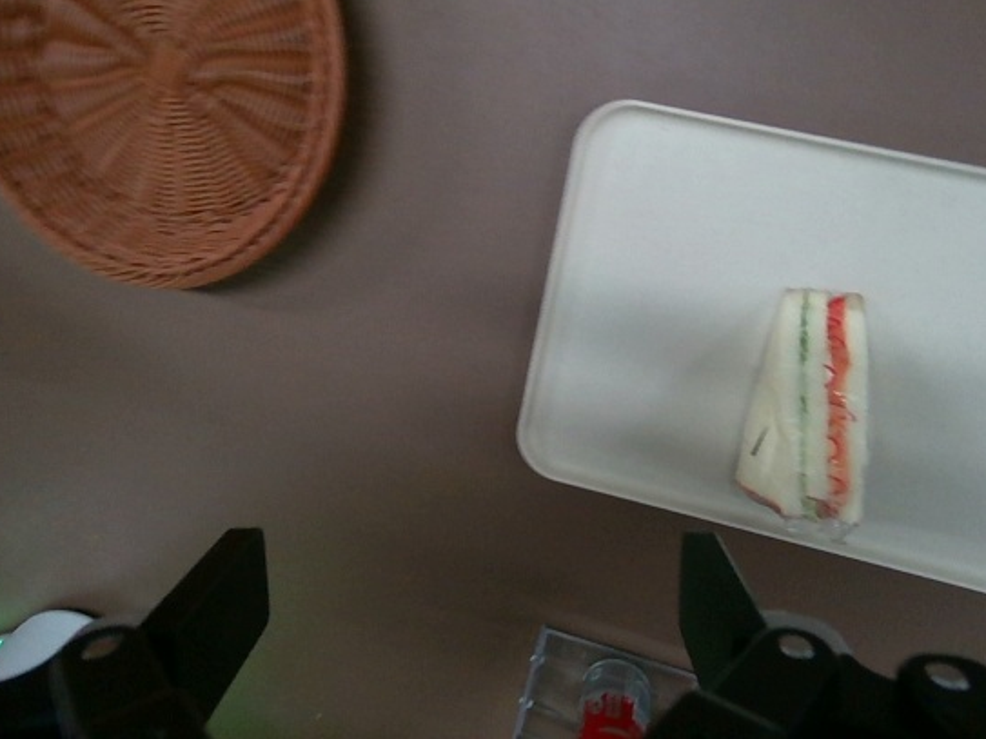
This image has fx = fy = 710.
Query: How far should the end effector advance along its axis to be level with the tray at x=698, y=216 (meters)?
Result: Roughly 0.30 m.
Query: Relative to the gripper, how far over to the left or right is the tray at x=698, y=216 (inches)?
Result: Should be 5 in right.
